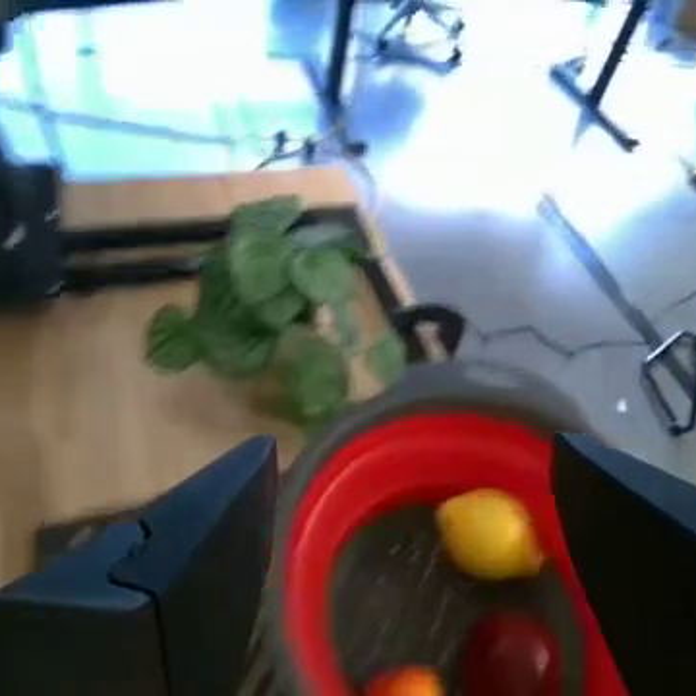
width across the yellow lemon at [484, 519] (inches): 1.8
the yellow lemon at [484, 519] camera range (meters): 0.322
